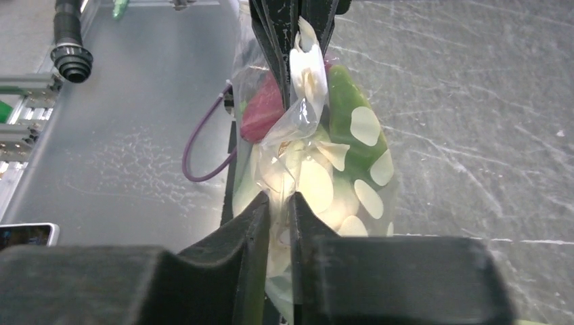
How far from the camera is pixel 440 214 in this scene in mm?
449

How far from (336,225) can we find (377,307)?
0.140 meters

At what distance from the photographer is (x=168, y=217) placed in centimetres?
47.5

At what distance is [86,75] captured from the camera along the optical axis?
0.587 metres

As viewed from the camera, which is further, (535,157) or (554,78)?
(554,78)

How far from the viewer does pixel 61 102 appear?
593 mm

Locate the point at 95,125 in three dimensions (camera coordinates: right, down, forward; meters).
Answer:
(-0.381, -0.069, 0.562)

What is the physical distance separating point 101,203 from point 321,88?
1.644 ft

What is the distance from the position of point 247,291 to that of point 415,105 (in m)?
0.526

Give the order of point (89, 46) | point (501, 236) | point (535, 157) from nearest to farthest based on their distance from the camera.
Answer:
1. point (501, 236)
2. point (535, 157)
3. point (89, 46)

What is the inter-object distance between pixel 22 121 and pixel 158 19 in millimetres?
347

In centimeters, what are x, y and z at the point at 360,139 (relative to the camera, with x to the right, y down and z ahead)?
(4.5, -1.4, 19.6)

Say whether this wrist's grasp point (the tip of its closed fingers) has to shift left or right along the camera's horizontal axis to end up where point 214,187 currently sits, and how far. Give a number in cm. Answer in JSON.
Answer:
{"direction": "left", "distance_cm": 12.3}

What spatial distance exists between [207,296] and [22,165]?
0.690 meters

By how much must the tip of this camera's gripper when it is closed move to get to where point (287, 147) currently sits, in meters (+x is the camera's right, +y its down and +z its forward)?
(0.003, -0.026, 0.010)

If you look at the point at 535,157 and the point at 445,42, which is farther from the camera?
the point at 445,42

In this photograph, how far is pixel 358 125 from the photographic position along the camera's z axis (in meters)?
0.198

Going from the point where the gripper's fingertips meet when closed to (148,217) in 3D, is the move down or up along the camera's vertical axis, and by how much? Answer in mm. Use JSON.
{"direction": "down", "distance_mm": 73}

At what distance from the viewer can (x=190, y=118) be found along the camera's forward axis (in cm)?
54.9

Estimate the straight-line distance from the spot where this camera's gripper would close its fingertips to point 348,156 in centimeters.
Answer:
6.0

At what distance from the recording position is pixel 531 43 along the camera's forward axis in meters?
0.564

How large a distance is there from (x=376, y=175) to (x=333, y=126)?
0.150ft

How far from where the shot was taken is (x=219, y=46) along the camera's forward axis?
2.023 feet

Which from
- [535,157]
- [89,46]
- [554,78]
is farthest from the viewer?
[89,46]

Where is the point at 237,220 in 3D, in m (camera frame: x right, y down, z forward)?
(-0.019, 0.020, 0.102)

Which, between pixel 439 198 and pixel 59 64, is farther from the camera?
pixel 59 64

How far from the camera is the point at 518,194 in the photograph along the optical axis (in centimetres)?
45.1
